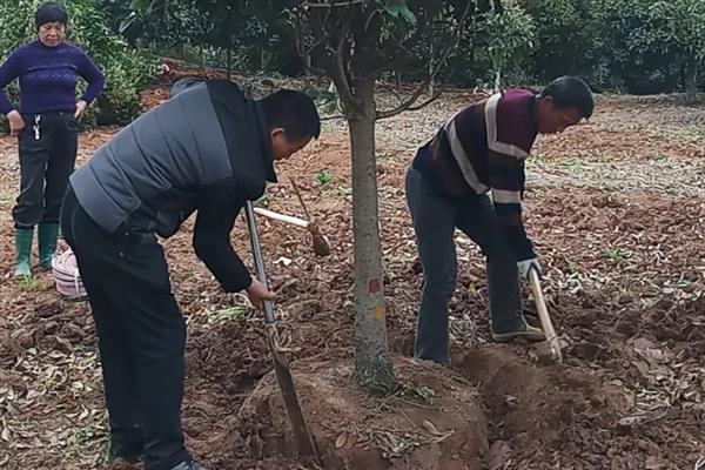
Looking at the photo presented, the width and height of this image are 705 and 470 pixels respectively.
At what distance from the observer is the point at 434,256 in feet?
14.7

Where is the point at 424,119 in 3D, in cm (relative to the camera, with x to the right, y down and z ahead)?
(93, -150, 1371)

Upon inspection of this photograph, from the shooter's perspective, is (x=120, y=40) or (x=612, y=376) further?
(x=120, y=40)

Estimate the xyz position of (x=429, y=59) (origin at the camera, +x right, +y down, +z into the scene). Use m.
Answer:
(0.28, -0.65, 3.91)

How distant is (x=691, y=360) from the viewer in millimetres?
4781

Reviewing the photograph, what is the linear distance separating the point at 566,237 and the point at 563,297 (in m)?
1.36

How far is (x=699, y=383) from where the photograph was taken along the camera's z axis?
14.8 ft

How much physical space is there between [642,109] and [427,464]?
11502 millimetres

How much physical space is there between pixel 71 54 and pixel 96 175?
10.6 ft

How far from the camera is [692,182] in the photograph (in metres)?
8.93

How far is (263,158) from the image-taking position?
3.38 meters

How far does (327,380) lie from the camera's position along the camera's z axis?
13.9ft

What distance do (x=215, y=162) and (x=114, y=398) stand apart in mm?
1110

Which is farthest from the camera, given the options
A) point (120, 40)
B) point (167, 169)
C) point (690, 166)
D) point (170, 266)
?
point (120, 40)

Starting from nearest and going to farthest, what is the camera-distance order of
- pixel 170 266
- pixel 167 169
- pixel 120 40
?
pixel 167 169 < pixel 170 266 < pixel 120 40

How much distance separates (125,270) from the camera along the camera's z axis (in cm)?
342

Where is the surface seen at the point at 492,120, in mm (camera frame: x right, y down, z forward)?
(569, -464, 4297)

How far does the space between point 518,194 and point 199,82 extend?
1.41 metres

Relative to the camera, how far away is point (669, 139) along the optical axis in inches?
454

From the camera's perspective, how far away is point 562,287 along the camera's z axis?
5.93 m

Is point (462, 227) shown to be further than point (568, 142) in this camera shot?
No

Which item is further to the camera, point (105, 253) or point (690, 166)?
point (690, 166)

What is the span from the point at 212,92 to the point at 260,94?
0.67m
